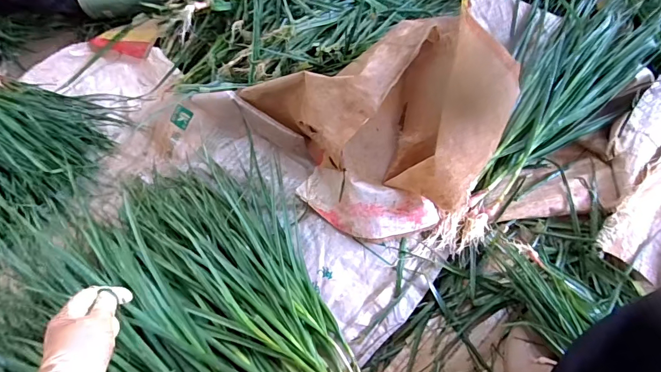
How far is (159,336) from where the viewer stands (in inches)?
21.93

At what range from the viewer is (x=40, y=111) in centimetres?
95.9

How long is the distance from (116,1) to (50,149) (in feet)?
1.626

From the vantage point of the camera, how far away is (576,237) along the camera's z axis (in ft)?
2.221

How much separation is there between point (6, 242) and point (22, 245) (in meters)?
0.028

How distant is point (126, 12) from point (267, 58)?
56.6cm

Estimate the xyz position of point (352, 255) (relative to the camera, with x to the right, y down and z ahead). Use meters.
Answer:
(0.041, 0.125, 0.705)

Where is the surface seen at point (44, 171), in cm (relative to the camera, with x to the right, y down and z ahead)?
(-59.1, -3.1, 86.2)

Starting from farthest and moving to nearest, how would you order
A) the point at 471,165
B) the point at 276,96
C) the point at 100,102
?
the point at 100,102, the point at 276,96, the point at 471,165

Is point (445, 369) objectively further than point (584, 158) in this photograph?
No

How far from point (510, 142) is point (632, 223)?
0.825ft

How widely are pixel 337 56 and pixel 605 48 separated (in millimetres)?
543

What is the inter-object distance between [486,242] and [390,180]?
210 mm

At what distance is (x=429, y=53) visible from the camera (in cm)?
68.0

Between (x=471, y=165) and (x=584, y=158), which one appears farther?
(x=584, y=158)

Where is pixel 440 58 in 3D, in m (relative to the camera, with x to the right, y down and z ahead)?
(0.193, -0.221, 0.671)

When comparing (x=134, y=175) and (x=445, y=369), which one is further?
(x=134, y=175)

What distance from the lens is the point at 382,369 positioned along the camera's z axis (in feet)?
2.114

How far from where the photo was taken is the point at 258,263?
2.130 feet

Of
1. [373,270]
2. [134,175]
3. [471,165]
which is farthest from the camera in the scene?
[134,175]

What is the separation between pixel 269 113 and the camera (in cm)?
79.9

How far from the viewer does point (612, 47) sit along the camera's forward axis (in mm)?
763

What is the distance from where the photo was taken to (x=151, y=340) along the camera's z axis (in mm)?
553
